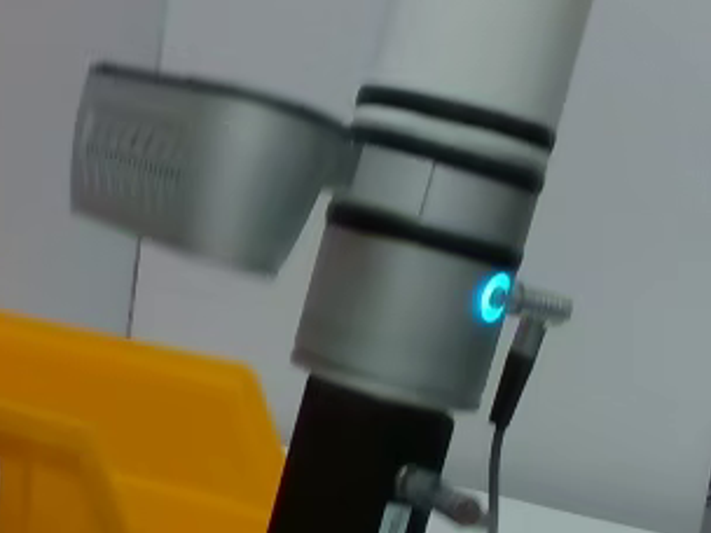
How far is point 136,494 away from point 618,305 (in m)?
0.398

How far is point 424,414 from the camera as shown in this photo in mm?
385

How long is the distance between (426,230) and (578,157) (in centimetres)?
54.2

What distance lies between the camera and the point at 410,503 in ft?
1.270

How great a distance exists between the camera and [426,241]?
0.380 m

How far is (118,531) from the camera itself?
48.7 centimetres

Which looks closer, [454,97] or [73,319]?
[454,97]

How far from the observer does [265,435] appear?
0.607m

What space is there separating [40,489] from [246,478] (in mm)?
130

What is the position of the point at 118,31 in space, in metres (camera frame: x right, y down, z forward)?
(-0.149, -0.147, 0.900)

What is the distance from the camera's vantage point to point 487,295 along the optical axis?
387mm

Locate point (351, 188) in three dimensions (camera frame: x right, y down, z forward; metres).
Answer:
(-0.001, -0.021, 0.387)

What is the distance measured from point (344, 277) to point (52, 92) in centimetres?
49.8

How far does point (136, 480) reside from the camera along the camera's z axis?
62.3cm

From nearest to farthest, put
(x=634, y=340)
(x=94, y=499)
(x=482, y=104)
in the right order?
1. (x=482, y=104)
2. (x=94, y=499)
3. (x=634, y=340)

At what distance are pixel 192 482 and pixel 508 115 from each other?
29.1cm

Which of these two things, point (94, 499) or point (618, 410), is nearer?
point (94, 499)

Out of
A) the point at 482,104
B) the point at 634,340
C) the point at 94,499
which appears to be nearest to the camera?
the point at 482,104

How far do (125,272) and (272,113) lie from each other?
0.629 m

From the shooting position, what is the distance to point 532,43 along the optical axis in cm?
38.6

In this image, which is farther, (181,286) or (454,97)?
(181,286)

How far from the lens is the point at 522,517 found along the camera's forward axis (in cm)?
86.2

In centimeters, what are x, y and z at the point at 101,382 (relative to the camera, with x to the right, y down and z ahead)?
(-11.2, 5.1, 62.5)
